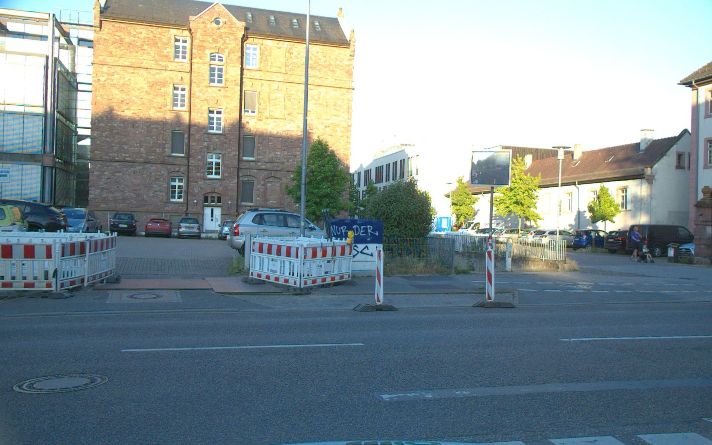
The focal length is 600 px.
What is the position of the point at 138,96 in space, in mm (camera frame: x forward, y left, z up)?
(50849, 19006, 9881)

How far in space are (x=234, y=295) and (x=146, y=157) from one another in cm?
4212

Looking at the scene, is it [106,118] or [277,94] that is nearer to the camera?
[106,118]

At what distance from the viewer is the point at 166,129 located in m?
51.4

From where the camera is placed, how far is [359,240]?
57.9 feet

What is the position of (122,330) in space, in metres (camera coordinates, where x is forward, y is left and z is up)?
(8.39, 3.35, -1.50)

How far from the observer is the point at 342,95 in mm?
55610

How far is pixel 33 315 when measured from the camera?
9.94 metres

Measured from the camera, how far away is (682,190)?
154ft

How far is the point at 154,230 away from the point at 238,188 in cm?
1122

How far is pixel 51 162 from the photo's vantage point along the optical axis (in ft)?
160

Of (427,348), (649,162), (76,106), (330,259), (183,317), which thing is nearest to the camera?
(427,348)

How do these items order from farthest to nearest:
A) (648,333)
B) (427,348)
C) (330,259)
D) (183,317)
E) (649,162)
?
(649,162)
(330,259)
(183,317)
(648,333)
(427,348)

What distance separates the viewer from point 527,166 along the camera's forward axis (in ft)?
221

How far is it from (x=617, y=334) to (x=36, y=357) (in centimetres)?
763

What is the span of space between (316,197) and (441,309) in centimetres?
3562

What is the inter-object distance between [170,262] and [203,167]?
1369 inches

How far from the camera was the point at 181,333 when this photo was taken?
27.0ft

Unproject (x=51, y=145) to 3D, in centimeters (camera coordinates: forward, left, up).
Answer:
(4907, 2541, 574)

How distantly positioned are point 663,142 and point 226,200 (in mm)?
36610

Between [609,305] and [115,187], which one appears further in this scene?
[115,187]

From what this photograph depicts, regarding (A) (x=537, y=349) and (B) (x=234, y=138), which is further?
(B) (x=234, y=138)

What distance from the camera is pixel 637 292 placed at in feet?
50.1
